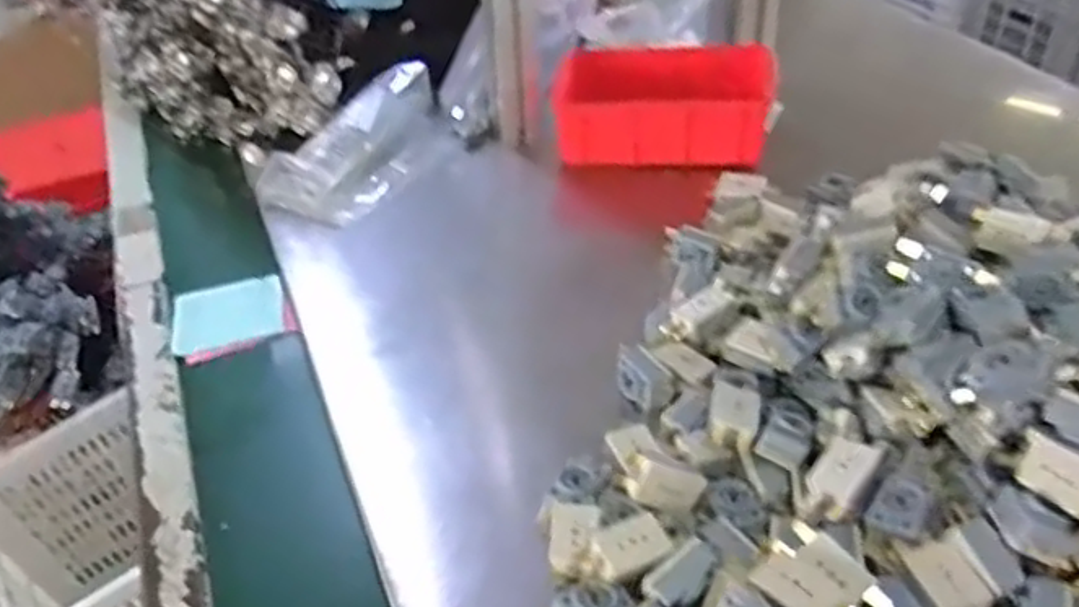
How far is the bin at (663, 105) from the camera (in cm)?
87.1
